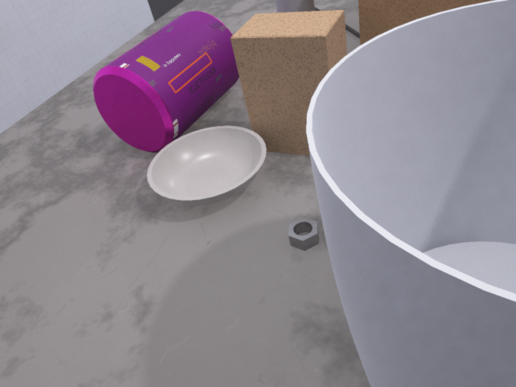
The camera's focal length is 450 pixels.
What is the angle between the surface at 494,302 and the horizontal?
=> 89 deg
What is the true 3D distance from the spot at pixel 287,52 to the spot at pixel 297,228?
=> 105 millimeters
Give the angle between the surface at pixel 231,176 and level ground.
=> 0 deg
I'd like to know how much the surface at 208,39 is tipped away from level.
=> 50 deg
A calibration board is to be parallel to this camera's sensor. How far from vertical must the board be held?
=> 39 deg
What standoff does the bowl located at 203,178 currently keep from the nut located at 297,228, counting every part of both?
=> 40 millimeters
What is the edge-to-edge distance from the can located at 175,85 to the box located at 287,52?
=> 48 millimeters
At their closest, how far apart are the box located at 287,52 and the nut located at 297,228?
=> 67 millimeters
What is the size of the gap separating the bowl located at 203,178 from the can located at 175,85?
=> 6 millimeters
